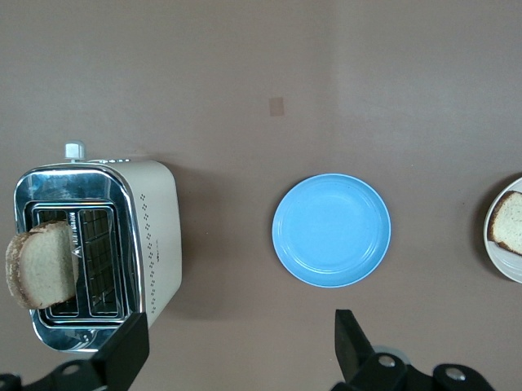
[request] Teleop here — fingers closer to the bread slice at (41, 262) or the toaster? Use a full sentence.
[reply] Between the bread slice at (41, 262) and the toaster, the closer to the fingers is the toaster.
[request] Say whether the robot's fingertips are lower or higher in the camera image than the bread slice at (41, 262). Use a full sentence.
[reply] In the camera image, the robot's fingertips appear lower than the bread slice at (41, 262).
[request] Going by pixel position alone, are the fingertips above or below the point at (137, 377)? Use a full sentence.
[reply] In the 2D image, the fingertips are above the point at (137, 377).
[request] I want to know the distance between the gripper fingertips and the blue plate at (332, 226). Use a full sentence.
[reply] Right now, the blue plate is 40.3 centimetres from the gripper tips.
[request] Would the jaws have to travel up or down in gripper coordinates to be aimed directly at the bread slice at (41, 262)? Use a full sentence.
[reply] For pointing at the bread slice at (41, 262), the required vertical shift in the tool frame is down.
